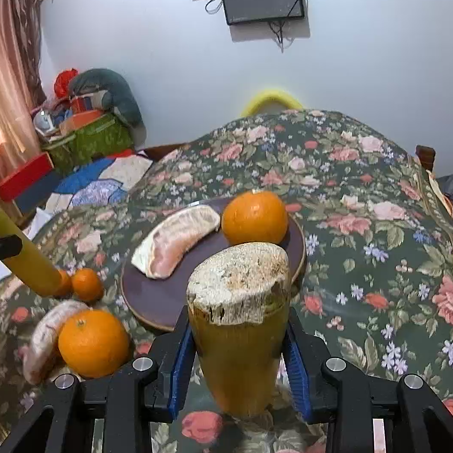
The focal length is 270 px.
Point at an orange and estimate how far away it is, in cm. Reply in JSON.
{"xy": [256, 216], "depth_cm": 24.0}
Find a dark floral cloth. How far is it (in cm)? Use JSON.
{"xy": [387, 291], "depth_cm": 22.1}
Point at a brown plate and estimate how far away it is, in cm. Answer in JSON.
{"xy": [154, 301], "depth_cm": 24.4}
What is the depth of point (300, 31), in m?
0.96
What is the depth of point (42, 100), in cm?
138.0
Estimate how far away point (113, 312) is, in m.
0.25
